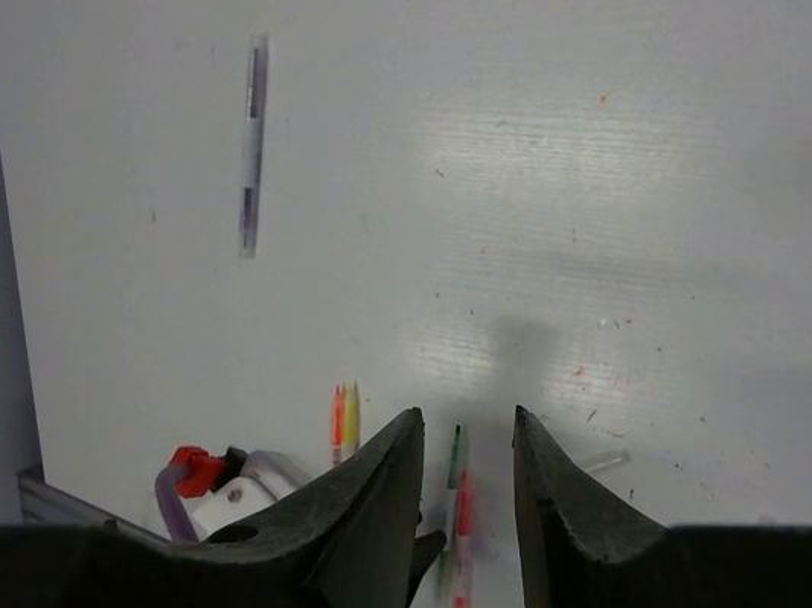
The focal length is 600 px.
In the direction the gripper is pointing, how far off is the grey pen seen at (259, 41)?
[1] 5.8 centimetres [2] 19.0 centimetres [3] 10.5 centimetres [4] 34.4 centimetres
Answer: 4
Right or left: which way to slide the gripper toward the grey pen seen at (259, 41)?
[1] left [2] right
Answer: 1
